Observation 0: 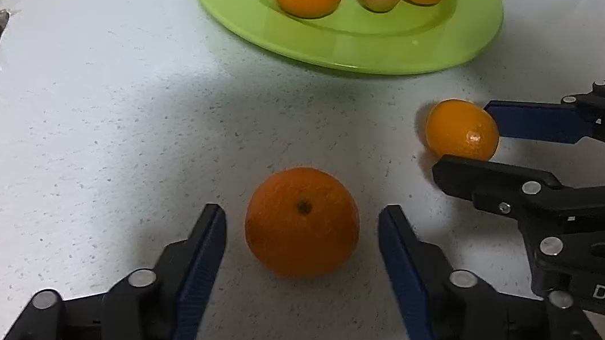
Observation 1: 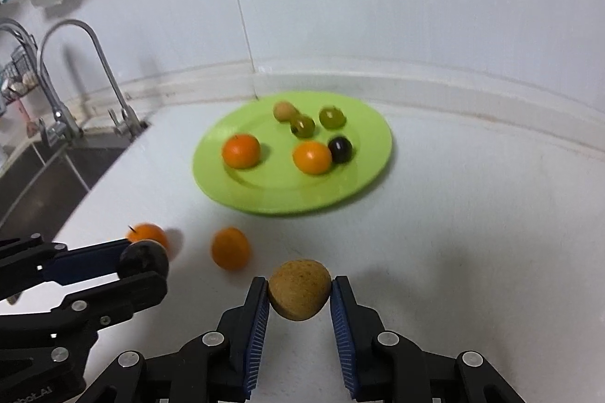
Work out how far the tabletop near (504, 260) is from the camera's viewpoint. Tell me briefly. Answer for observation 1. Roughly 19.0 centimeters.
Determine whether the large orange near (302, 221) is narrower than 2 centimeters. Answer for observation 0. No
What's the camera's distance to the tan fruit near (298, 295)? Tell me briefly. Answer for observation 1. About 10.4 centimeters from the camera.
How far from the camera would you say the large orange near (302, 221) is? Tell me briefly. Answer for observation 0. Roughly 10.4 centimeters from the viewpoint.
